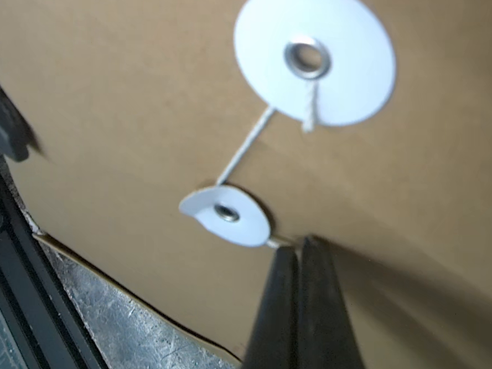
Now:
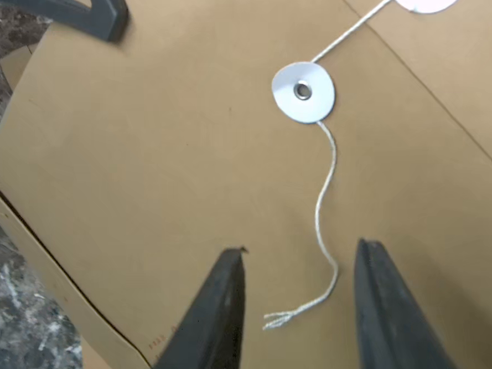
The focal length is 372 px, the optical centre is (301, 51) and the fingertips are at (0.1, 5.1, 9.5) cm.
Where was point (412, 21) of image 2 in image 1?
[323, 135]
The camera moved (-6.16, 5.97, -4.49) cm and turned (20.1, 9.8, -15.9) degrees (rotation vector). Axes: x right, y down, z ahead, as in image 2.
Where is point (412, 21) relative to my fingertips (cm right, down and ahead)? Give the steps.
Same point in image 1: (323, 135)
Lens distortion: small
Corrected for the turn = (323, 135) rotated by (-20.1, -9.8, 15.9) degrees = (209, 285)
Disparity in y = 285 - 21 = 264 px
Pixels from centre = 285 - 51 = 234 px
Depth = (focal length · move down - pixels from centre · move ahead) / disparity = (372 · 5.97 - 234 · (-4.49)) / 264 = (2220.84 - (-1050.66)) / 264 = 3271.5 / 264 = 12.4 cm
Right of the camera = (x - centre x) · depth / focal length = (412 - 301) · 12.4 / 372 = 3.7 cm
Down from the camera = (y - centre y) · depth / focal length = (21 - 51) · 12.4 / 372 = -1.0 cm
From the fingertips = (right, down, depth) - fingertips = (3.7, -1.0, 12.4) - (0.1, 5.1, 9.5) = (3.6, -6.1, 2.9) cm
Is that point where the fingertips would close? no
